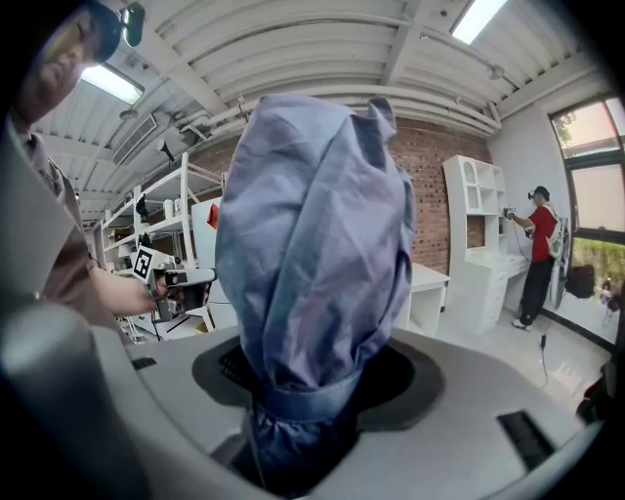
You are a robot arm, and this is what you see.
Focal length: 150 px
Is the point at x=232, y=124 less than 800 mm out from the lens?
no
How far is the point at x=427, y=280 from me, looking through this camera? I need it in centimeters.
The camera is 100.0 cm from the point at x=427, y=280.
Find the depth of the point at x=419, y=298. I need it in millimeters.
The camera is 1290 mm from the point at x=419, y=298.
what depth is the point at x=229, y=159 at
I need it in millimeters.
1529 mm from the camera.
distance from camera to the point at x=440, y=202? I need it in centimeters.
141.8 cm or so.
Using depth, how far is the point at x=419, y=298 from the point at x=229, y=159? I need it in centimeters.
Approximately 270.6 cm.
